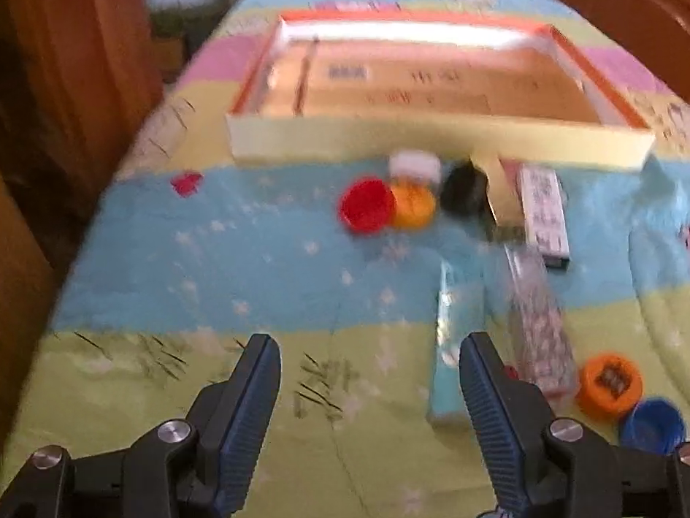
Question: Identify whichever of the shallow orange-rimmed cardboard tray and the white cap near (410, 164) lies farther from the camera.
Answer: shallow orange-rimmed cardboard tray

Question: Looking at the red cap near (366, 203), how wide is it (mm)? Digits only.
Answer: 32

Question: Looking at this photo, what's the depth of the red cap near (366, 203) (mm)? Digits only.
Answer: 244

